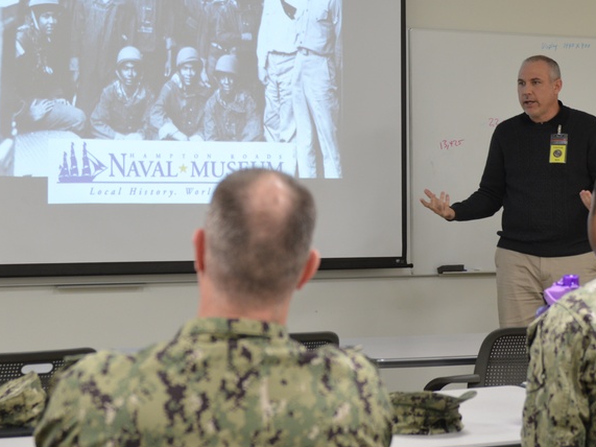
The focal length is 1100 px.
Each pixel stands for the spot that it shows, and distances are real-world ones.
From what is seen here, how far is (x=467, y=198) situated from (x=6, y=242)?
2.37 m

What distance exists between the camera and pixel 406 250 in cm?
615

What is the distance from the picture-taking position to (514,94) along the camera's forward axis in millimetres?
6354

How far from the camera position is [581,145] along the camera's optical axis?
5.48 m

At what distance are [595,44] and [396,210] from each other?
1680 millimetres

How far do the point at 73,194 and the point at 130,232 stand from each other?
0.35 m

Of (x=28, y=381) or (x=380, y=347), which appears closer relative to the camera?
(x=28, y=381)

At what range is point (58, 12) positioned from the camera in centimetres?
553

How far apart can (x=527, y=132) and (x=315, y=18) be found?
1320 millimetres

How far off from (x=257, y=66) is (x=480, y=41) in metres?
1.37

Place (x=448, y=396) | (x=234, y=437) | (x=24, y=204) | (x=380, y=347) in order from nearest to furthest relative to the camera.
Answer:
(x=234, y=437) → (x=448, y=396) → (x=380, y=347) → (x=24, y=204)

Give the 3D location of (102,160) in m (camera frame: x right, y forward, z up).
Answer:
(-0.98, 5.59, 0.32)

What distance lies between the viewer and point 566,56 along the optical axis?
6484mm

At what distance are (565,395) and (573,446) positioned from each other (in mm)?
111

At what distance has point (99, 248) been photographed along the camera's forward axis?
5.62 meters

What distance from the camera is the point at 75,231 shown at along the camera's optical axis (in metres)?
5.57

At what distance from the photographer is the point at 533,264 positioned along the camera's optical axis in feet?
18.2

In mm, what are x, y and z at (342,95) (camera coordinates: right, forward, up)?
(246, 5992, 701)

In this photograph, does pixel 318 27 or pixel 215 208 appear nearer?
pixel 215 208

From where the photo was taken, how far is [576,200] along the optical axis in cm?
547

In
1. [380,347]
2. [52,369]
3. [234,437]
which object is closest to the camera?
[234,437]

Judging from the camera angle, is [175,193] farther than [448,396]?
Yes

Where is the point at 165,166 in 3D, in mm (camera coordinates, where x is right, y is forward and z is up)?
(-681, 5694, 294)
